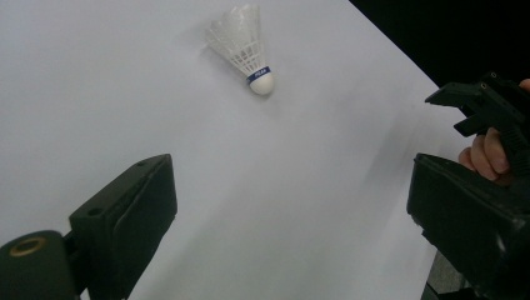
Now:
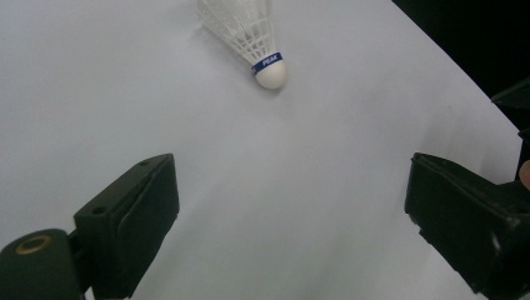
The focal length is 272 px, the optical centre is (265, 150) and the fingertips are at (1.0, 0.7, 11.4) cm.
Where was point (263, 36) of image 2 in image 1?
[255, 55]
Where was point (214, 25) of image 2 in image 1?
[217, 46]
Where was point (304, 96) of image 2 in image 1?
[289, 100]
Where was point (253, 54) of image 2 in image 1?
[247, 68]
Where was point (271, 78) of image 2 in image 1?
[262, 86]
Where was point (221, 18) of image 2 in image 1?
[223, 41]
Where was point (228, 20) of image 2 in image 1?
[227, 43]
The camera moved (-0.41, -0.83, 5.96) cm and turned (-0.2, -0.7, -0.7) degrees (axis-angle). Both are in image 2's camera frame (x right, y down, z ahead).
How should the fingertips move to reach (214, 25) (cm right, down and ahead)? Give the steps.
In image 1: (217, 46)
Lens distortion: small
Without the rotation = (217, 46) rotated by (0.2, 0.7, 0.7) degrees = (222, 45)
Shift in y = 45 - 25 = 20 px
Pixels from centre = 45 - 150 = -105 px
Depth = (focal length × move down - pixels from centre × move ahead) / shift = (272 × (-0.83) - (-105) × 5.96) / 20 = (-225.76 - (-625.8)) / 20 = 400.04 / 20 = 20.0 cm
Right of the camera = (x - centre x) × depth / focal length = (214 - 265) × 20.0 / 272 = -3.8 cm
Down from the camera = (y - centre y) × depth / focal length = (25 - 150) × 20.0 / 272 = -9.2 cm
From the fingertips = (right, down, depth) - fingertips = (-3.8, -9.2, 20.0) - (1.0, 0.7, 11.4) = (-4.8, -9.9, 8.6) cm
Between the fingers? no
